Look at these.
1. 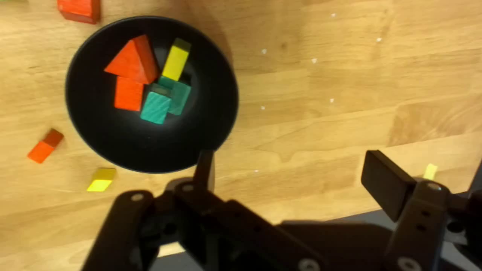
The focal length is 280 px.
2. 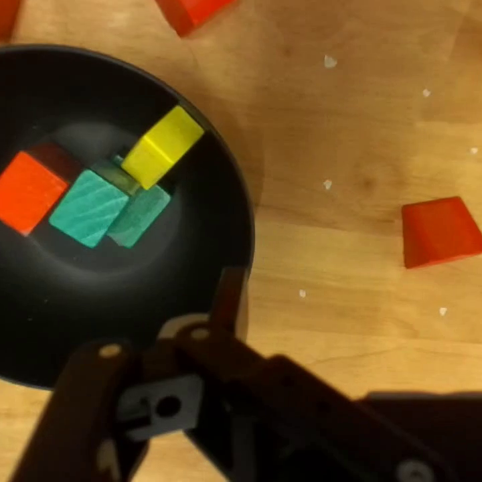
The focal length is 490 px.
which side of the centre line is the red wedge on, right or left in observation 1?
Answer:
Left.
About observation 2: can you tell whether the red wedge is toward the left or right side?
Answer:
Right.
